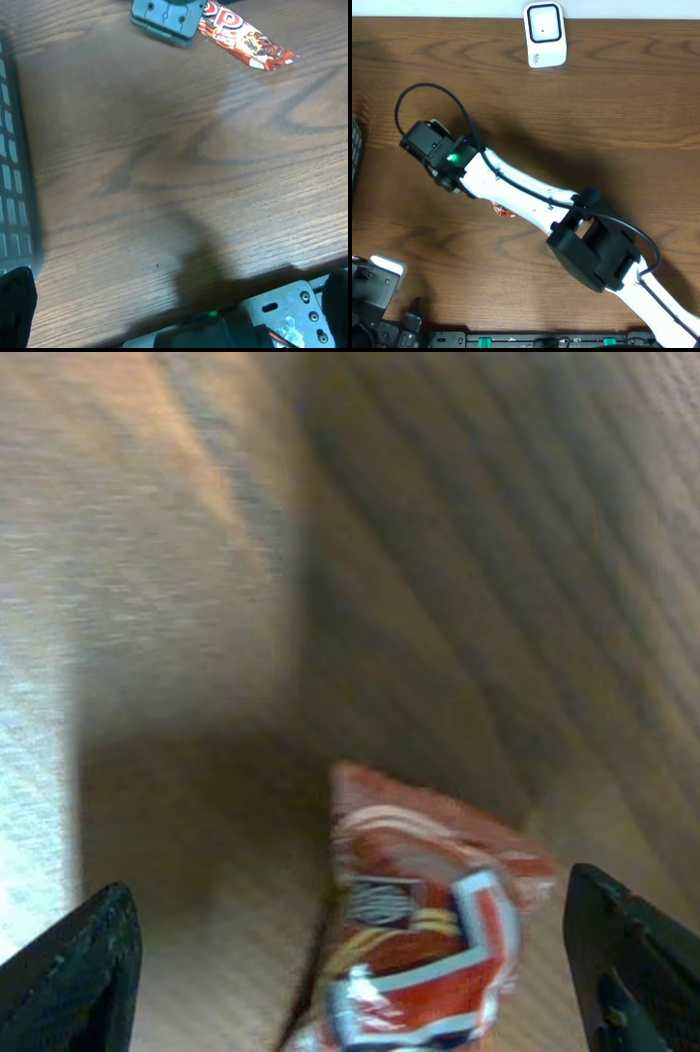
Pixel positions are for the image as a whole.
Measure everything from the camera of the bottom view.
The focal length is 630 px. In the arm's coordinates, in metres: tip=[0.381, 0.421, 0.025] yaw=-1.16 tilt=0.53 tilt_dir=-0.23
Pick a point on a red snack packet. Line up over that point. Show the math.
Red snack packet: at (426, 916)
Where the gripper would land: (288, 878)
Error right in the image ≈ 0.017 m
Error up in the image ≈ -0.001 m
Image right, in the arm's axes = (cos(yaw), sin(yaw)) = (cos(-1.16), sin(-1.16)) = (0.399, -0.917)
Image up, in the arm's axes = (-sin(yaw), cos(yaw)) = (0.917, 0.399)
Move = error right · image right + error up · image up = 0.017 · (0.399, -0.917) + (-0.001) · (0.917, 0.399) = (0.006, -0.016) m
Target = tip + move = (0.381, 0.421) + (0.006, -0.016) = (0.387, 0.405) m
Length of the move = √(0.006² + (-0.016)²) = 0.017 m
Already lined up (within 0.02 m)? 0.017 < 0.02, so yes
